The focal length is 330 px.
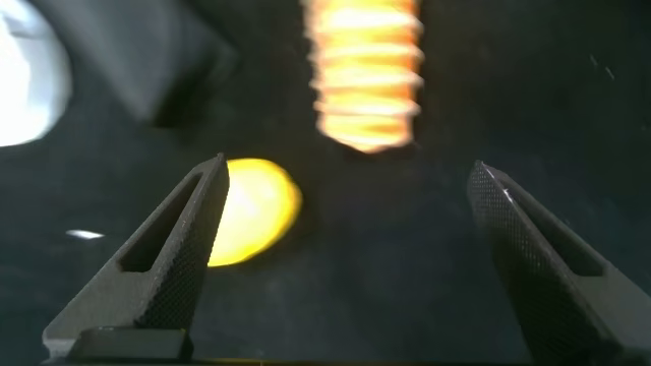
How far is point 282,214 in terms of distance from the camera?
7.45 inches

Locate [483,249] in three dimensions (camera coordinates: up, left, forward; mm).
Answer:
(-47, -118, 244)

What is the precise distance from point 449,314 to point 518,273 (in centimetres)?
18.4

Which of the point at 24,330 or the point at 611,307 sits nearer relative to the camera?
the point at 611,307

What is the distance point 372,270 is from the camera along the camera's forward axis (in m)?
0.248

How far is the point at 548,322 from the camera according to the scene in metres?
0.080

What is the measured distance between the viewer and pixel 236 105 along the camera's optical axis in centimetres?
22.1

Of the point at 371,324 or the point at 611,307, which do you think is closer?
the point at 611,307

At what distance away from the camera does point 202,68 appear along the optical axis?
204 mm

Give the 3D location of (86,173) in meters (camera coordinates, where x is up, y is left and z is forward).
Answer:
(0.009, 0.168, 0.232)

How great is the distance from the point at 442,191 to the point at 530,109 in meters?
0.080

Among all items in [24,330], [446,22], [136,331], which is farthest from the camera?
[24,330]

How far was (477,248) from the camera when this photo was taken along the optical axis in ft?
0.800

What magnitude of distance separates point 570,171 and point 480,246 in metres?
0.081

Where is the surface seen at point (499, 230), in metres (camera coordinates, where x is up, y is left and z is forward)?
(-0.014, -0.055, 0.103)

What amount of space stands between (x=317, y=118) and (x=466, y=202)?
12.1 cm

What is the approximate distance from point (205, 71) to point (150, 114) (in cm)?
4.3

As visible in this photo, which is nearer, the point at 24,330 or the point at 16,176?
the point at 16,176

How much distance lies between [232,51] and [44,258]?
0.693ft

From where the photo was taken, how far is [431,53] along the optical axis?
21.4 cm

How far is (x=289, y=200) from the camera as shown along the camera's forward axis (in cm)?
19.1

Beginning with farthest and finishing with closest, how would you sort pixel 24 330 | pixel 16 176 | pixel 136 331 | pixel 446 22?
pixel 24 330 → pixel 16 176 → pixel 446 22 → pixel 136 331

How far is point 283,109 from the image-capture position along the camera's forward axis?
0.727 feet
